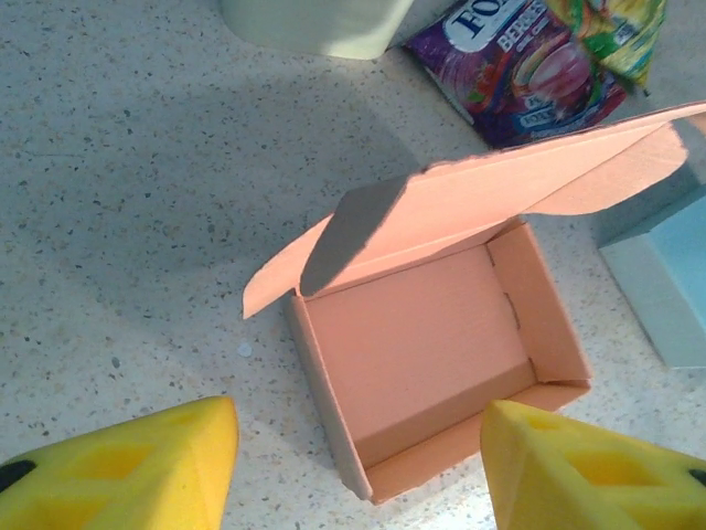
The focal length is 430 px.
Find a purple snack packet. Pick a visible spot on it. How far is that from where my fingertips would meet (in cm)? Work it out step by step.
Where the fingertips would meet: at (358, 422), depth ≈ 9.3 cm
Purple snack packet: at (511, 66), depth ≈ 30.6 cm
Ahead = object depth - fingertip depth = 30.6 - 9.3 = 21.3 cm
Right of the fingertips ≈ 11.2 cm
Down from the fingertips ≈ -17.6 cm
Distance = √(ahead² + right² + down²) = √(21.3² + 11.2² + (-17.6)²) = 29.8 cm
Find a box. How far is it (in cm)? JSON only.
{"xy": [655, 262], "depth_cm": 29.2}
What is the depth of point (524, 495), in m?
0.071
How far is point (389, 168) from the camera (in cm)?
29.1
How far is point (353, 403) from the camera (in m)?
0.244
